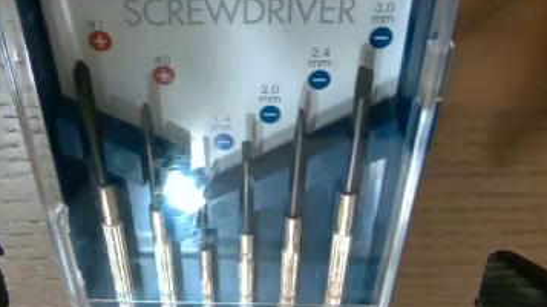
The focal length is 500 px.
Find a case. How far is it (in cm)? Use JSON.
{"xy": [222, 59], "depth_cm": 9.3}
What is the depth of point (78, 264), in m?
0.111
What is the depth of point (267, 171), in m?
0.104
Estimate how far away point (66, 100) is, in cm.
9.4
